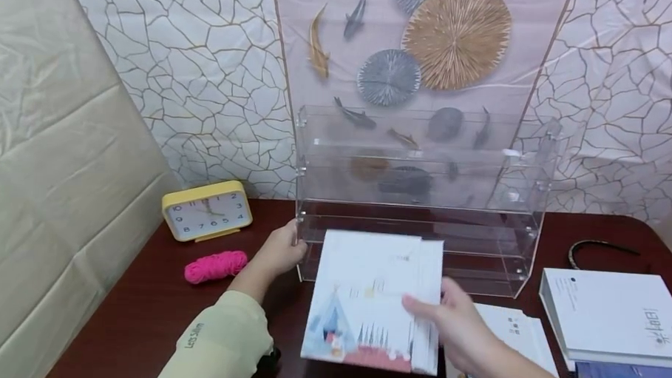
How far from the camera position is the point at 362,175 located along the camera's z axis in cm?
71.8

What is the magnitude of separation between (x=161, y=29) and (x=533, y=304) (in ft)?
2.426

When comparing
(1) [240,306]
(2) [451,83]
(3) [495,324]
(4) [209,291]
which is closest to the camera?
(1) [240,306]

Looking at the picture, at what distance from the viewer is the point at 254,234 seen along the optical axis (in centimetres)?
71.6

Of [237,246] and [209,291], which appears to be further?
[237,246]

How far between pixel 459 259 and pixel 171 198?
544 mm

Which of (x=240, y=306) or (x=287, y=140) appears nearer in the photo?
(x=240, y=306)

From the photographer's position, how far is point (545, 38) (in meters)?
0.500

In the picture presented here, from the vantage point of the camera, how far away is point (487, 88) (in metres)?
0.559

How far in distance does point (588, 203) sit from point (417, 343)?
21.76 inches

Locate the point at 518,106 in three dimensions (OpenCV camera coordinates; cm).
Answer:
(29.8, -14.9, 57.3)

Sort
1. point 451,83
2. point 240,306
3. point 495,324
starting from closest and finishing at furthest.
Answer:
1. point 240,306
2. point 495,324
3. point 451,83

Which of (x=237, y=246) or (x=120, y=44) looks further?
(x=237, y=246)

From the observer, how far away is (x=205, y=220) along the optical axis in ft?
2.294

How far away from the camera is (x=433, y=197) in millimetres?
733

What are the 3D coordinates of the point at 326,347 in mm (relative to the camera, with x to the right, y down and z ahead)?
(-11, 208, 417)

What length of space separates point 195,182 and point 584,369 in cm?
76.9

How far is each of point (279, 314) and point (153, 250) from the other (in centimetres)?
30.0

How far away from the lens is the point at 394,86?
0.574m

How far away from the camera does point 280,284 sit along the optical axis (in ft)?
1.988

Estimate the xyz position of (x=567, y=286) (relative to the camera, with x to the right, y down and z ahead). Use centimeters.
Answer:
(36.3, 16.9, 53.4)

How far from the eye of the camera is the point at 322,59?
21.96 inches

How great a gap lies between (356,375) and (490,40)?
21.87 inches
